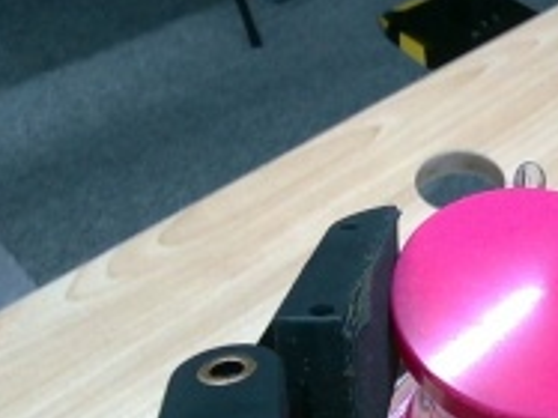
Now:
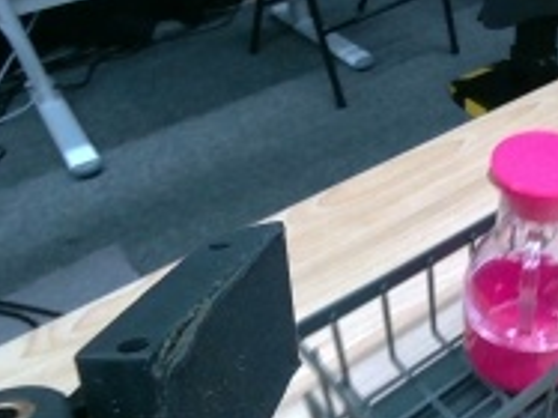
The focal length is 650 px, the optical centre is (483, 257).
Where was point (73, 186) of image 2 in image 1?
out of view
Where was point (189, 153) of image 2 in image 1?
[74, 105]
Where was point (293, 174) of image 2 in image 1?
[201, 128]
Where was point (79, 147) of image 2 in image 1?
out of view
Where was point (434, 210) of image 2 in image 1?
hidden
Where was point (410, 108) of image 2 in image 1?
[336, 47]
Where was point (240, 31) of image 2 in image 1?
out of view
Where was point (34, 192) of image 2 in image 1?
out of view
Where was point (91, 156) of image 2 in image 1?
out of view
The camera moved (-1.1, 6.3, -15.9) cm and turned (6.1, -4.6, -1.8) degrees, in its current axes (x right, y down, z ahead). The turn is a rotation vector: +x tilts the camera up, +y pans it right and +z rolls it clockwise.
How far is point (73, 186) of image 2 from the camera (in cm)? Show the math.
In image 1: out of view, so can't triangulate
Depth by eye ≈ 153.0 cm
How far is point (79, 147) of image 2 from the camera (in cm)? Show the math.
In image 1: out of view, so can't triangulate
Depth by eye ≈ 157.2 cm
